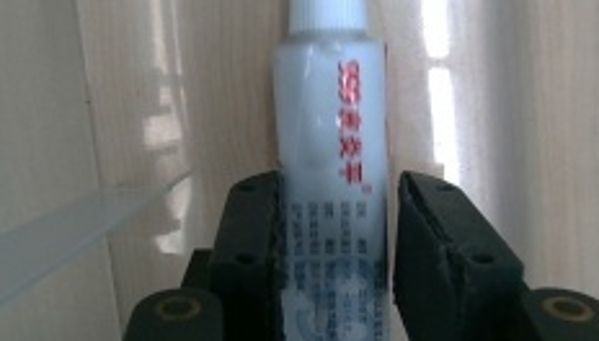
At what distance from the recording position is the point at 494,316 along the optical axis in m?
0.07

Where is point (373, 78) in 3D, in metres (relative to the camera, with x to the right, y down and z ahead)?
(0.012, -0.015, 0.090)

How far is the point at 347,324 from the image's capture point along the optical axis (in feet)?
0.30

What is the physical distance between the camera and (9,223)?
0.13 m

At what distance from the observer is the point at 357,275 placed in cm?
9.2

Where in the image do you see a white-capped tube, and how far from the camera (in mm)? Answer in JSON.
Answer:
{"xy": [334, 171], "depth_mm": 90}

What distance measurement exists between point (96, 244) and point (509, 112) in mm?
98

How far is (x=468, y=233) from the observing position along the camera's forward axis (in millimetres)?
81

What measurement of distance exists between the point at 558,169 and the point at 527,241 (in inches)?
0.69

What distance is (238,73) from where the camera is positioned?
0.403 feet

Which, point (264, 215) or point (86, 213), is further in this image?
point (86, 213)

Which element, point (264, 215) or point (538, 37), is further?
point (538, 37)

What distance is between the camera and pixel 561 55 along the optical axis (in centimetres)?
12.1

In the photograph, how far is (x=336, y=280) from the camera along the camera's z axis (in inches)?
3.62

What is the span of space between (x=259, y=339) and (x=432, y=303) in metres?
0.03

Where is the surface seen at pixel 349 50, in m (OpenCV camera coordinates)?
(0.008, -0.019, 0.089)

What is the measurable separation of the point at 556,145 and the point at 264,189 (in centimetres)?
7.0
